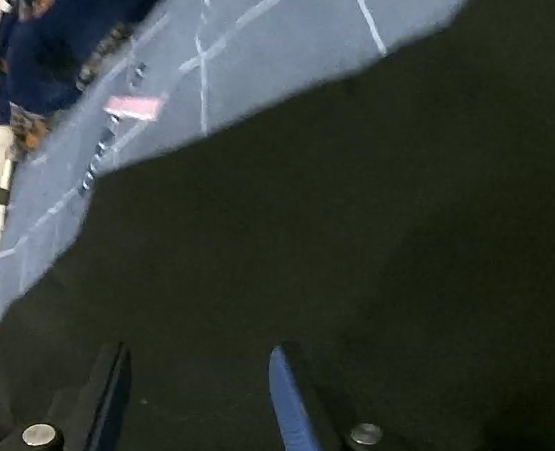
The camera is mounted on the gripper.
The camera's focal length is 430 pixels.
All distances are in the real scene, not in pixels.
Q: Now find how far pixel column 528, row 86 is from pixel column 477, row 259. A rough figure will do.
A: 62 mm
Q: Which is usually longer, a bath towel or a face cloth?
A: A bath towel
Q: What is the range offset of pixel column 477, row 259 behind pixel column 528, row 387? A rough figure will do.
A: 23 mm
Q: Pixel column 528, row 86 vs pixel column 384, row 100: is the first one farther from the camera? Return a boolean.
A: False
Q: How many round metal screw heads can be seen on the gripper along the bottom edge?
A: There are two round metal screw heads.
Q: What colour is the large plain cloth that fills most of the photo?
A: The large plain cloth is black or very dark.
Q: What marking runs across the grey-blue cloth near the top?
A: Thin, pale crossing lines
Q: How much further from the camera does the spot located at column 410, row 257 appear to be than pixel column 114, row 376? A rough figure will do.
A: 47 mm
